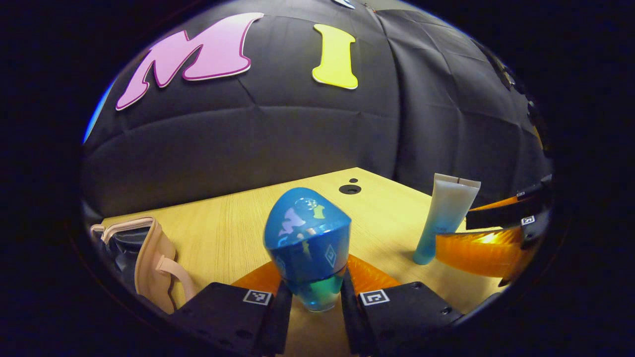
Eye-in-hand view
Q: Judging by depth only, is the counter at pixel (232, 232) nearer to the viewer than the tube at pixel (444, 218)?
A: no
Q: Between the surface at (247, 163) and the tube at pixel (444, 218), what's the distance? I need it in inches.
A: 14.9 inches
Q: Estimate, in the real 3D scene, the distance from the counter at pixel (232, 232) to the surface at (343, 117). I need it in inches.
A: 16.5 inches
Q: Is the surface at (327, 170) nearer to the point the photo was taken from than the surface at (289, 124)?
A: no
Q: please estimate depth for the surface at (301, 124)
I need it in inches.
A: 14.4 inches
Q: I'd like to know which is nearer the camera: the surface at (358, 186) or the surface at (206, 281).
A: the surface at (206, 281)
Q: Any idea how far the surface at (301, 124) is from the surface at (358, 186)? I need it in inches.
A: 9.0 inches
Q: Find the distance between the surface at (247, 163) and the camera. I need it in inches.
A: 13.6 inches
